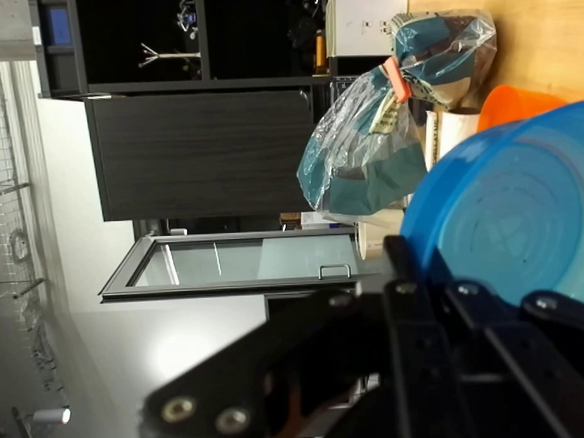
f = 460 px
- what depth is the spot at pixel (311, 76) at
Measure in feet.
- 4.6 ft.
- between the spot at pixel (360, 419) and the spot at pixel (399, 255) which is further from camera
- The spot at pixel (399, 255).
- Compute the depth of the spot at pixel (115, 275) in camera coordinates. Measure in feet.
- 13.5 ft.
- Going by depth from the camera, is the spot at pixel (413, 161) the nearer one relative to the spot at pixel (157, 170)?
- Yes.
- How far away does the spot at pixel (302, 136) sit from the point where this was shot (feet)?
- 4.5 ft.
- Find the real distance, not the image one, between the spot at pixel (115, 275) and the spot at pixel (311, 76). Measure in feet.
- 10.8 ft.
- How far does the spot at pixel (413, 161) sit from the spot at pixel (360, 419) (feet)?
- 1.9 ft.
